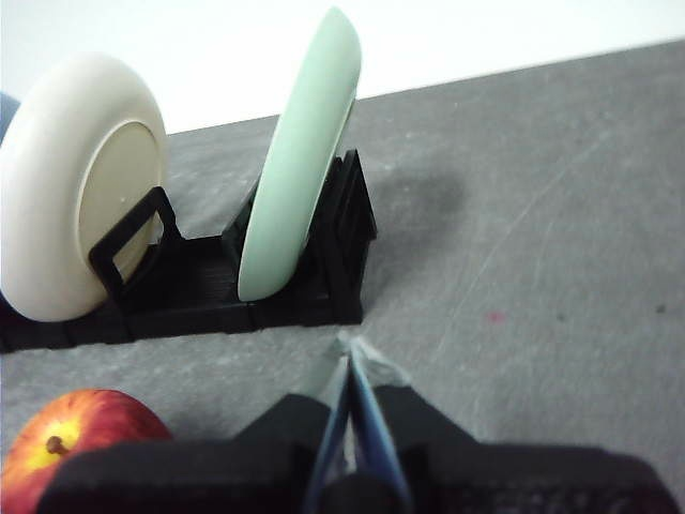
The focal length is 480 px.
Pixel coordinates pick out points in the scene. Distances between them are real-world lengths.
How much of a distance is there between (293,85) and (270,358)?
17.4 cm

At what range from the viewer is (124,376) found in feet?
1.11

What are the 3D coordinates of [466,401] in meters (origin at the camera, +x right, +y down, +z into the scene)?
(0.060, 0.077, 0.254)

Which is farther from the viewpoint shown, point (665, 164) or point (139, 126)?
point (665, 164)

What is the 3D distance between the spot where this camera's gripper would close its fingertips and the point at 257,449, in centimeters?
7.7

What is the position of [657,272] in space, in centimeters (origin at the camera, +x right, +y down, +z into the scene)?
(18.8, 1.0, 29.7)

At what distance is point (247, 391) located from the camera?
29.8 centimetres

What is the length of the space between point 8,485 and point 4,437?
134 millimetres

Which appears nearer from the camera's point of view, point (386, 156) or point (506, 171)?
point (506, 171)

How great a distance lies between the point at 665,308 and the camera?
272 millimetres

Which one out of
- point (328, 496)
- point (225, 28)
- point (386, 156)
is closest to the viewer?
point (328, 496)

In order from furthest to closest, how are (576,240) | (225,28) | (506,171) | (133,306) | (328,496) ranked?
(225,28)
(506,171)
(133,306)
(576,240)
(328,496)

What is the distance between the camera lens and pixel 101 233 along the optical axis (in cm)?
34.4

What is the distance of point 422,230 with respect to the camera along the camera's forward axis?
40.0 centimetres

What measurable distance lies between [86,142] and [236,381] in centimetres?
17.6

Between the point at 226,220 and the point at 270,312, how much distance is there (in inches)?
8.15

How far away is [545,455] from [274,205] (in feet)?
0.65

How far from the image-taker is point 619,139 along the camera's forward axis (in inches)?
17.59

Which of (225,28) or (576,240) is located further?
(225,28)

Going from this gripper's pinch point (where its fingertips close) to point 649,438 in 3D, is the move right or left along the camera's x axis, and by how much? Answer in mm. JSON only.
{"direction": "right", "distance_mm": 133}

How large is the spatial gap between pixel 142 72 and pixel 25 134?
0.61m

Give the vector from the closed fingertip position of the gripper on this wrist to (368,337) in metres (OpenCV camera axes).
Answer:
(0.012, 0.027, 0.177)

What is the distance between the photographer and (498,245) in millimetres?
358

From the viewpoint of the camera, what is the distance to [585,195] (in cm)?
38.4

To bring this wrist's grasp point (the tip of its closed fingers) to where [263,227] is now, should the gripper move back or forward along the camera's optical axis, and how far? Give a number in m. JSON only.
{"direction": "forward", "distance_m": 0.108}

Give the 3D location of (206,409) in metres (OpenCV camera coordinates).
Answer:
(-0.088, 0.093, 0.293)

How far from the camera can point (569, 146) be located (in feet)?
1.51
